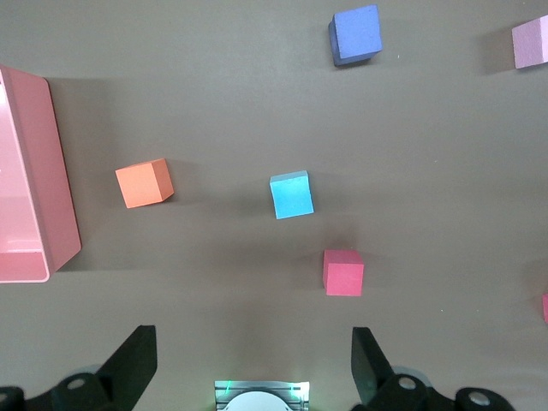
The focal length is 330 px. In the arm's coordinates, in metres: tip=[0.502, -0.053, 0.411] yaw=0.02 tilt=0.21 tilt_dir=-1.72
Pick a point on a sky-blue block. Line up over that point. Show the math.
Sky-blue block: at (289, 188)
Spot straight below the gripper: (277, 181)
Gap right in the image: about 0.018 m
Gap up in the image: about -0.010 m
Image right, in the arm's axes = (cos(yaw), sin(yaw)) = (cos(0.02), sin(0.02)) = (1.000, 0.020)
Image up, in the arm's axes = (-sin(yaw), cos(yaw)) = (-0.020, 1.000)
Move = gap right * image right + gap up * image up = 0.018 * (1.000, 0.020) + (-0.010) * (-0.020, 1.000) = (0.018, -0.010) m
Target = tip + move = (0.502, -0.053) + (0.018, -0.010) = (0.520, -0.063) m
Length of the move = sqrt(0.018^2 + (-0.010)^2) = 0.021 m
Already lined up (within 0.02 m)? 0.021 >= 0.02, so no
